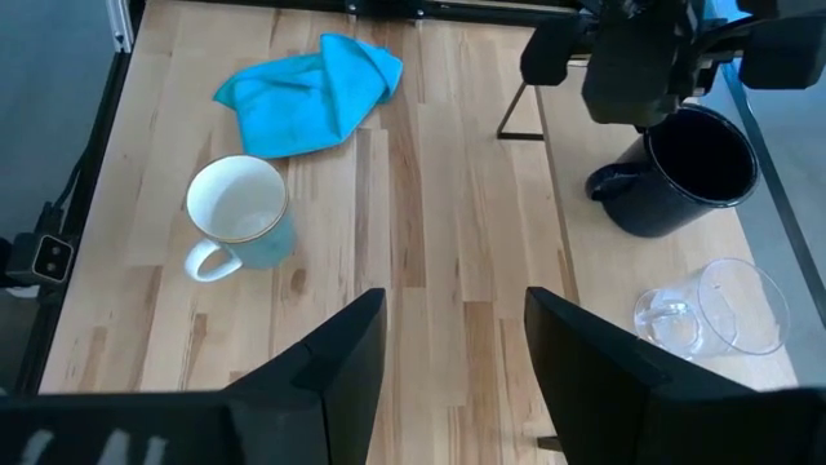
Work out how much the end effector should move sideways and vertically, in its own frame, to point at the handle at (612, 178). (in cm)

16.1 to the right, 3.1 down

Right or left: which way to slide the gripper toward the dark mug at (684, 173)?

right

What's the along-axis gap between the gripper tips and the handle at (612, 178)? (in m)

0.274

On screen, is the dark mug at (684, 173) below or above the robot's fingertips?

above

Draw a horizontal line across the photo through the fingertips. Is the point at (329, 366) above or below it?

below

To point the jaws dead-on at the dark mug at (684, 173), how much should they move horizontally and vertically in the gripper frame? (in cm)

24.3 to the right, 3.2 down

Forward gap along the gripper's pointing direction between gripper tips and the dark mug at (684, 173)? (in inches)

11.8

